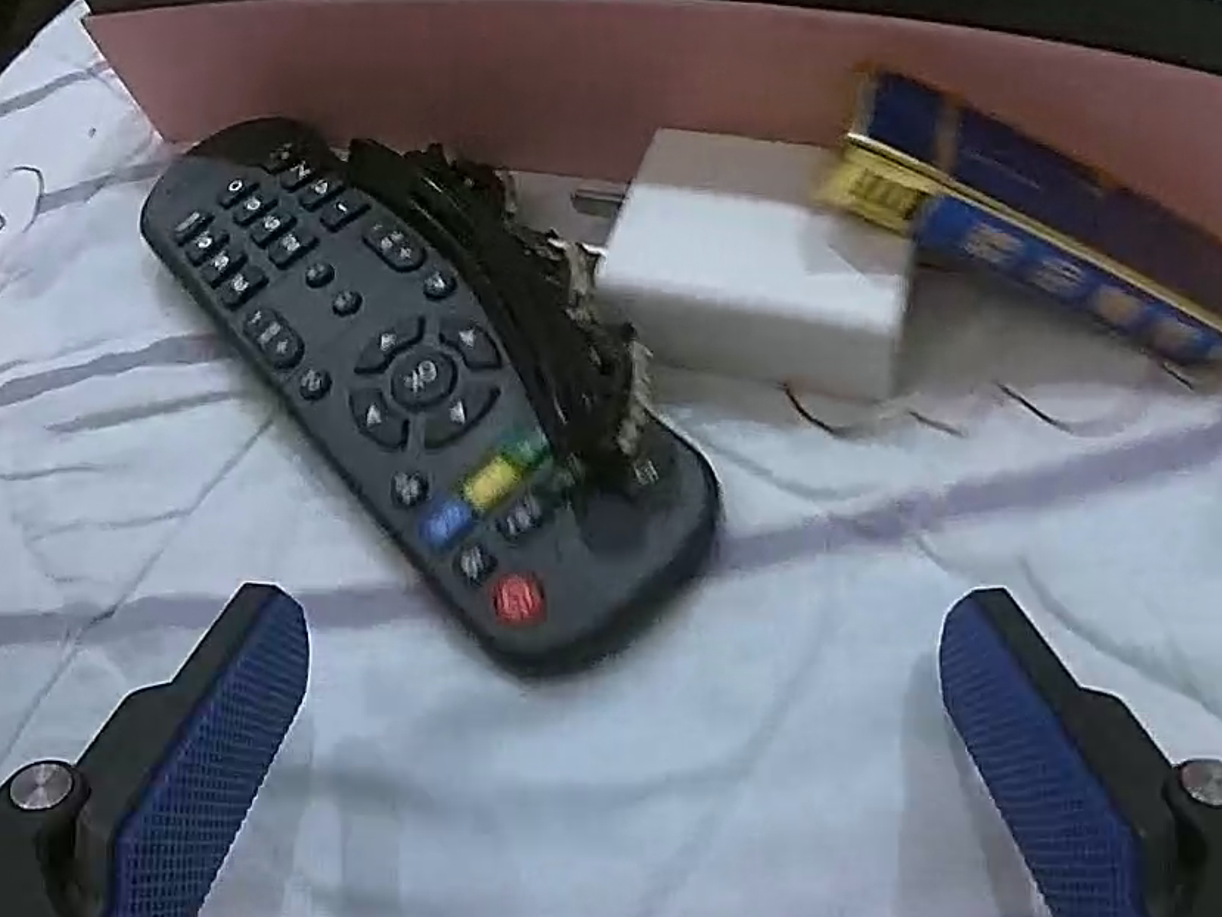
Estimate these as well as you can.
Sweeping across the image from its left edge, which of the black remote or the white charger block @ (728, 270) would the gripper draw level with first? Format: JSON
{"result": "the black remote"}

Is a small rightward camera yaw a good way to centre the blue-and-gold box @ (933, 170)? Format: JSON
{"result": "yes"}

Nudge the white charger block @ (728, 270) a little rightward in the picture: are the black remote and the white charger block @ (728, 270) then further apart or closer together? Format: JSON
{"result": "further apart"}

